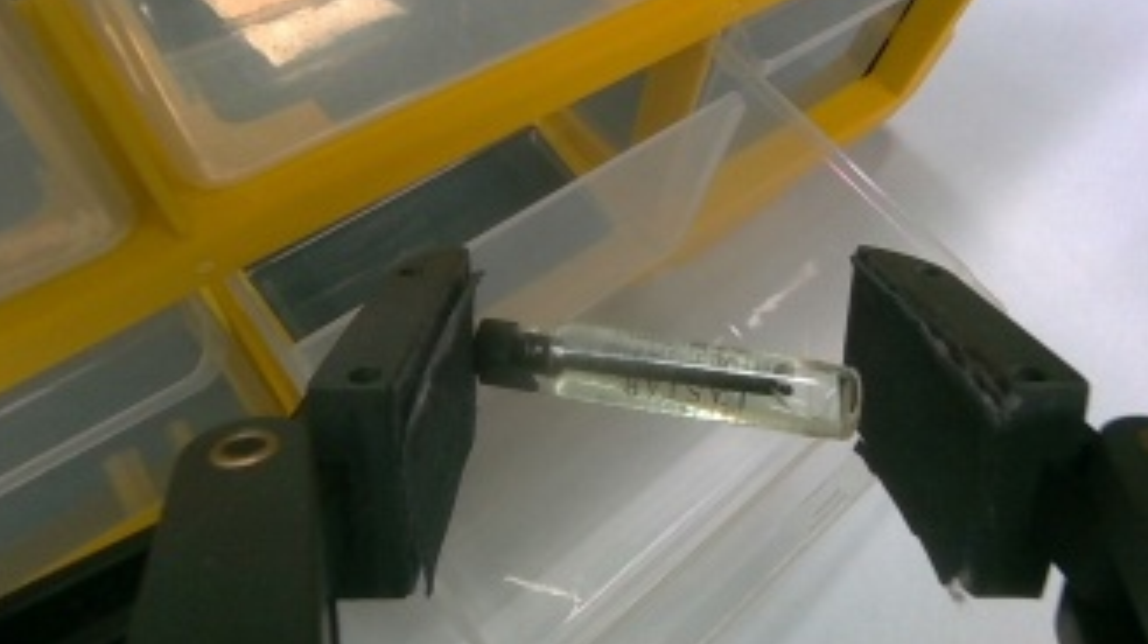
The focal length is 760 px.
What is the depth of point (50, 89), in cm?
9.3
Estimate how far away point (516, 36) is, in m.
0.144
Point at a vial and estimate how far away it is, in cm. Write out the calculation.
Position in the image: (586, 362)
Edge pixels: (479, 346), (859, 405)
Size in the image = sqrt((859 - 479)^2 + (405 - 346)^2) = 385 px
Actual size ≈ 4.4 cm
Depth = focal length * actual size / size in the image = 760 * 4.4 / 385 = 8.7 cm
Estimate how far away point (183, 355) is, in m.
0.131
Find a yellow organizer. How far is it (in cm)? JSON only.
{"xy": [596, 12], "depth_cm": 15.3}
